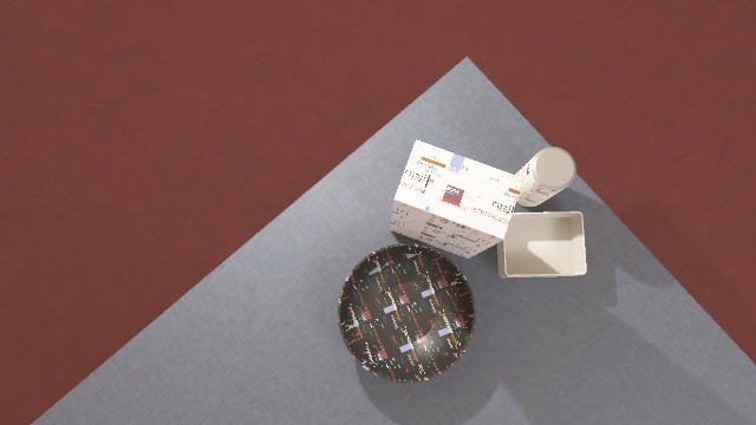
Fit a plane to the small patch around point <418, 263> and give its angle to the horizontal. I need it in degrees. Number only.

42

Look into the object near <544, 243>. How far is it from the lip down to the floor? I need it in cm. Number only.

4.4

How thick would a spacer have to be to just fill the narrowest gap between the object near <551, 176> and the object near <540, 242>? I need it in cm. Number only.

1.4

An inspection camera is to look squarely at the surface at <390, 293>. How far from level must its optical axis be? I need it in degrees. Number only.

89

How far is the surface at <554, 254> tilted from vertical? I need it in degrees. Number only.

90

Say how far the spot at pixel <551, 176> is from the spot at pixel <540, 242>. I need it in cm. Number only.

14.9

